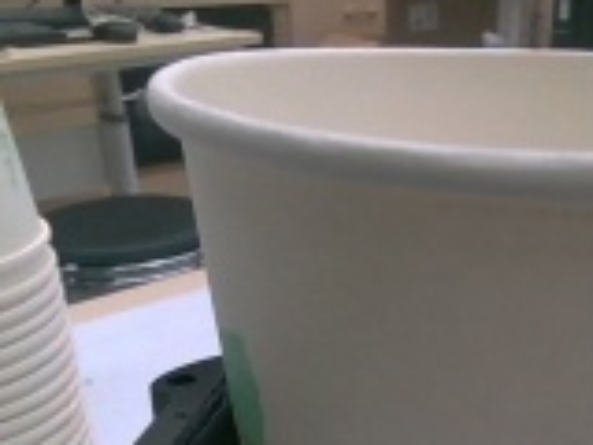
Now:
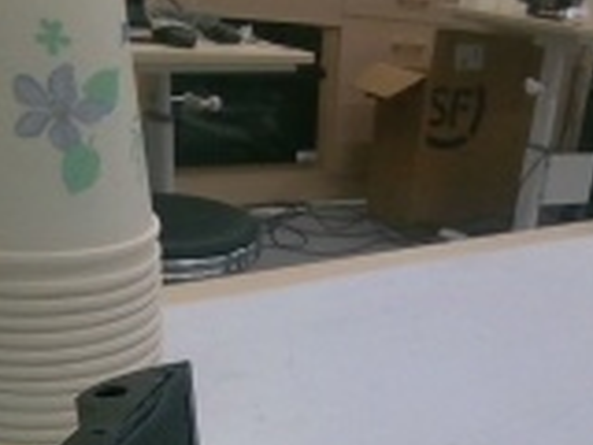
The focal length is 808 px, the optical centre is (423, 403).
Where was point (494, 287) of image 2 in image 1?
hidden
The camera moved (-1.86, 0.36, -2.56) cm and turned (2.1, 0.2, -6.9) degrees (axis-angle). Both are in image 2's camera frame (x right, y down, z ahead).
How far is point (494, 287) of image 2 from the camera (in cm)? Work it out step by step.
Match in image 1: hidden, so can't triangulate
Depth ≈ 55.4 cm
